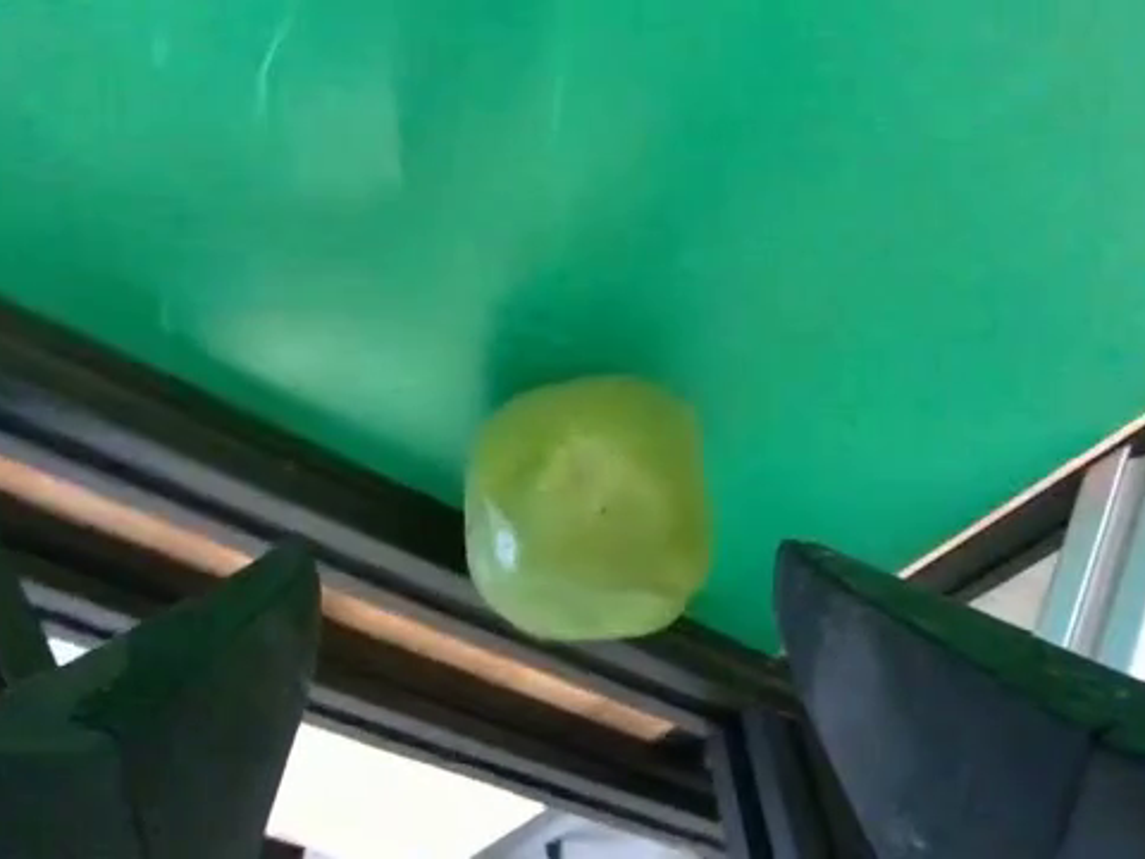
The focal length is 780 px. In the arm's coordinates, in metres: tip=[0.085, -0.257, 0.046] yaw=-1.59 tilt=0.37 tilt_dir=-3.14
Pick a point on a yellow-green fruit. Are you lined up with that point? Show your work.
Yellow-green fruit: at (588, 507)
Where the gripper would land: (541, 451)
Error right in the picture ≈ 0.008 m
Error up in the picture ≈ -0.006 m
Picture right, in the arm's axes = (cos(yaw), sin(yaw)) = (cos(-1.59), sin(-1.59)) = (-0.019, -1.000)
Picture up, in the arm's axes = (-sin(yaw), cos(yaw)) = (1.000, -0.019)
Move = error right × picture right + error up × picture up = 0.008 × (-0.019, -1.000) + (-0.006) × (1.000, -0.019) = (-0.006, -0.008) m
New position = tip + move = (0.085, -0.257) + (-0.006, -0.008) = (0.079, -0.265) m
Length of the move = √((-0.006)² + (-0.008)²) = 0.010 m
Lined up (within 0.02 m)? 0.010 < 0.02, so yes
